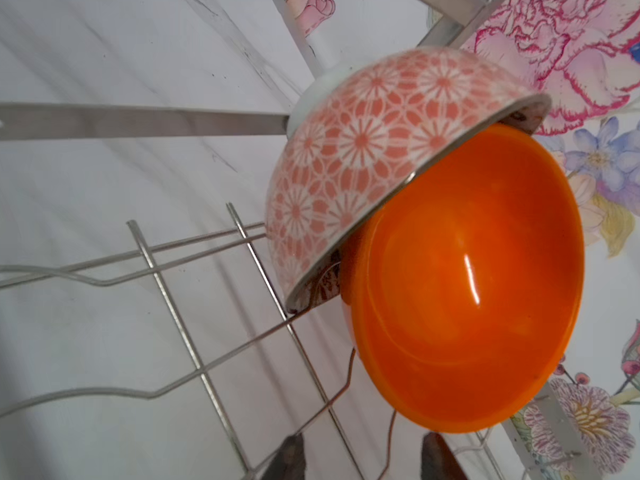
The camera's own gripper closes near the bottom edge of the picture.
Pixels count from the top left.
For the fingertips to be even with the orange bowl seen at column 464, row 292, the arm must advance 0.070 meters.
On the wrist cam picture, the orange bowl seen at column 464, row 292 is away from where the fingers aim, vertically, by 0.006 meters up.
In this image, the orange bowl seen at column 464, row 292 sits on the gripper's right.
